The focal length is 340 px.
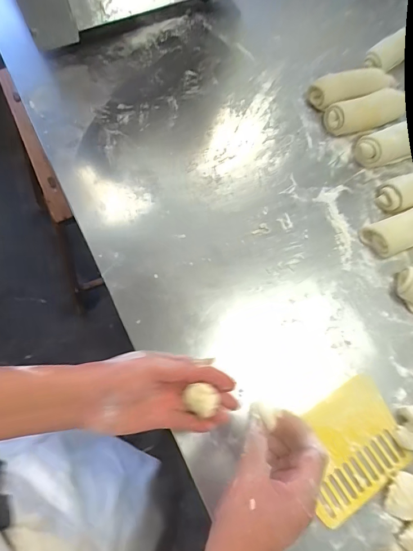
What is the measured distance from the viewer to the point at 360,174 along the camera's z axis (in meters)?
0.59

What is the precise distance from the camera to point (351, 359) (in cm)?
47.7

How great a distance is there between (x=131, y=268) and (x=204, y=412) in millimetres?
235

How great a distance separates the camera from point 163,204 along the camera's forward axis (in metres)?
0.55

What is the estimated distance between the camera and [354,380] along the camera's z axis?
1.530 feet

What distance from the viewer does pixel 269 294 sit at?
0.51 metres

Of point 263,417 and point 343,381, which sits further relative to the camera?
point 343,381

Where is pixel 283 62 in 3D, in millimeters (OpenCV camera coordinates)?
(160, -443, 702)

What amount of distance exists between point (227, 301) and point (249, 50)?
562mm

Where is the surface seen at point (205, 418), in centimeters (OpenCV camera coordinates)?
(-0.2, 15.7, 37.0)

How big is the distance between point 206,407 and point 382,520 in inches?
10.54

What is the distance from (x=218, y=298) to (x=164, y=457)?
0.88m

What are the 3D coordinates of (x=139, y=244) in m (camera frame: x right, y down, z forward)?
(-0.103, -0.048, 0.517)

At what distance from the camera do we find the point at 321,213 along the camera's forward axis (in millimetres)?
561

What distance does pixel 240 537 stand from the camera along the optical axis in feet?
0.91

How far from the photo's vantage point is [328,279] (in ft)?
1.69

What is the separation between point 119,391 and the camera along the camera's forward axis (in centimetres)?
30.8

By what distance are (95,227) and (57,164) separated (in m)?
0.14

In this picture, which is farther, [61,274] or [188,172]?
[61,274]

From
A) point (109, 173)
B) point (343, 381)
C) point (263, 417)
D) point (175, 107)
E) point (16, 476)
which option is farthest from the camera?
point (175, 107)

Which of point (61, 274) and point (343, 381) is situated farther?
point (61, 274)

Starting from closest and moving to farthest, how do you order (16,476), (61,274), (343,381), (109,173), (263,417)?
(263,417), (16,476), (343,381), (109,173), (61,274)

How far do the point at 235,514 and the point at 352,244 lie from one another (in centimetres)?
41.6
